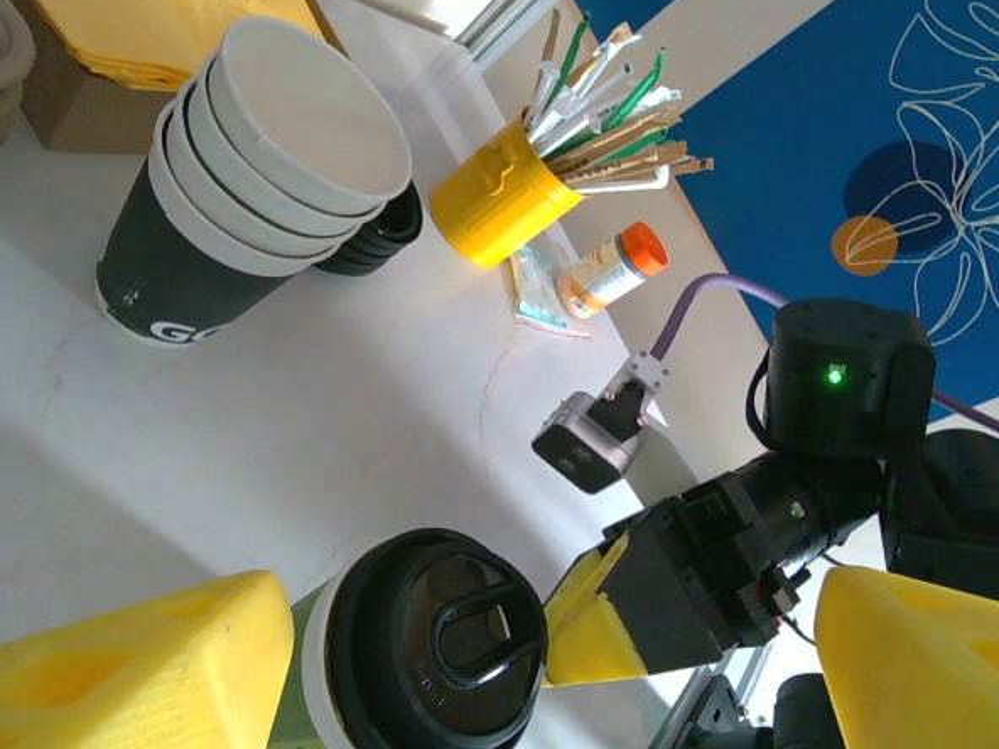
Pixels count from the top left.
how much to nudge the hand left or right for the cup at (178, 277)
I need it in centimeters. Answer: Left by 16cm
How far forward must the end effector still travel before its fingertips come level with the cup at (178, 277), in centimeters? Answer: Roughly 20cm
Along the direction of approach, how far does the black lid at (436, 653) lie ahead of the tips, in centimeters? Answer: Roughly 9cm
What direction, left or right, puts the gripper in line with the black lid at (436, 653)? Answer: Left
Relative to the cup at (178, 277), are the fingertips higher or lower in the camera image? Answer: Lower
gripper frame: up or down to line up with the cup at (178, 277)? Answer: Down
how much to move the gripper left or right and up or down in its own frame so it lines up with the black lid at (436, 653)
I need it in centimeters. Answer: Left by 4cm; down by 11cm
